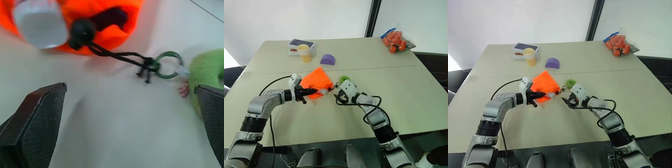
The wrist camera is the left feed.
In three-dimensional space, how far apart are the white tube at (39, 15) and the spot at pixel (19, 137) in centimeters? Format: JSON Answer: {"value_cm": 8.1}
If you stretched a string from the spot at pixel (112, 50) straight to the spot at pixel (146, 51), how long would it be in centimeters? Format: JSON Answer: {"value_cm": 3.1}
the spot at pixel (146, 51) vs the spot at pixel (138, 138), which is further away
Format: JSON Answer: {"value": "spot at pixel (146, 51)"}
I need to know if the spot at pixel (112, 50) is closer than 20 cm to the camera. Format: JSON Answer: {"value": true}
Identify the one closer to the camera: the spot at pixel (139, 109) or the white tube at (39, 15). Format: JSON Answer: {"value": "white tube at (39, 15)"}
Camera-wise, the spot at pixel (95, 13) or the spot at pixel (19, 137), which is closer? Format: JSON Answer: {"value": "spot at pixel (19, 137)"}
